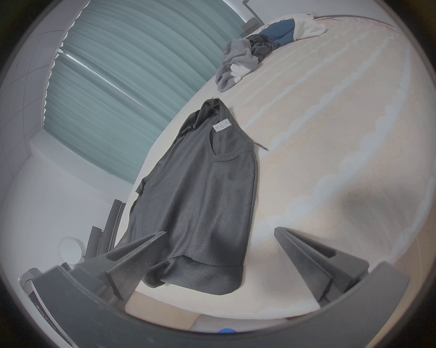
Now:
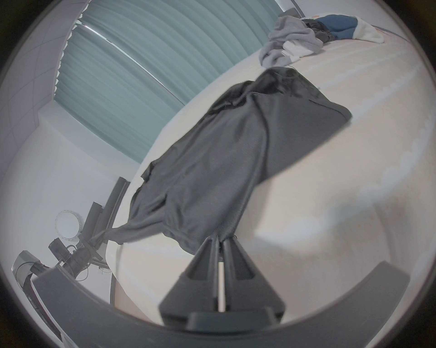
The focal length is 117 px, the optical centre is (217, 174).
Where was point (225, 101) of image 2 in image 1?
[188, 126]
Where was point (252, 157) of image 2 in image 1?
[191, 161]
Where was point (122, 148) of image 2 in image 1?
[114, 171]
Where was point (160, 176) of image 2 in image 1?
[150, 186]
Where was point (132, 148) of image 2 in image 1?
[123, 170]
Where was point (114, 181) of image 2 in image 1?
[110, 204]
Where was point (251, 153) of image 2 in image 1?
[191, 159]
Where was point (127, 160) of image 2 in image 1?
[120, 182]
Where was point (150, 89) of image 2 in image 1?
[135, 113]
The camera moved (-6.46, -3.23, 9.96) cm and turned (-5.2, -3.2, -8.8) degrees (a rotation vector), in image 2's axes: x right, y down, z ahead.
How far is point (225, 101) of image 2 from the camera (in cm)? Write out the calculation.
Match in image 1: (188, 126)
Lens distortion: too large to triangulate
Estimated depth ≈ 23.4 cm
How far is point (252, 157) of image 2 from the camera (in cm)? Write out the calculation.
Match in image 1: (191, 161)
Lens distortion: small
Corrected for the turn = (191, 161) rotated by (5.2, 3.2, 8.8) degrees = (201, 147)
Shift in x = 201 − 252 = -51 px
Pixels from centre = 201 − 217 = -16 px
Depth = (focal length × move right − pixels from centre × move ahead) ÷ shift = (117 × (-6.46) − (-16) × 9.96) ÷ (-51) = (-755.82 − (-159.36)) ÷ (-51) = -596.46 ÷ (-51) = 11.7 cm
